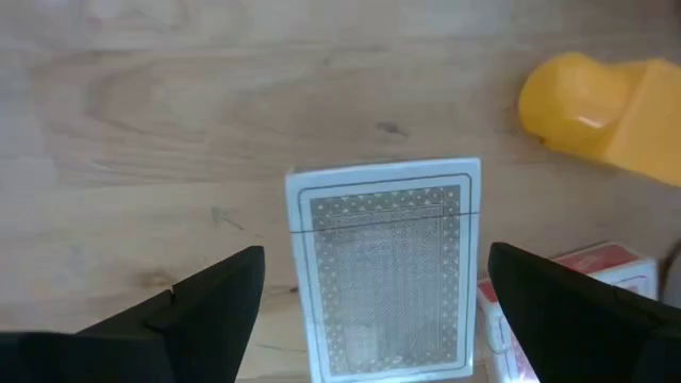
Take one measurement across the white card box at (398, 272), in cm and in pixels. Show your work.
Actual span ≈ 6.7 cm
Edges: (298, 280), (475, 266)
Apparent span = √((475 - 298)² + (280 - 266)²) = 178 px
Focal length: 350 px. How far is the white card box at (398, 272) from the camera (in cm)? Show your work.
Depth = focal length · actual span / apparent span = 350 · 6.7 / 178 = 13.2 cm
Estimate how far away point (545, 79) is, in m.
0.113
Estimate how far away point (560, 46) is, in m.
0.125
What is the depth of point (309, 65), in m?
0.124
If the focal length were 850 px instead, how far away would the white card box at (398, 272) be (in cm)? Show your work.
Depth = focal length · actual span / apparent span = 850 · 6.7 / 178 = 32.0 cm
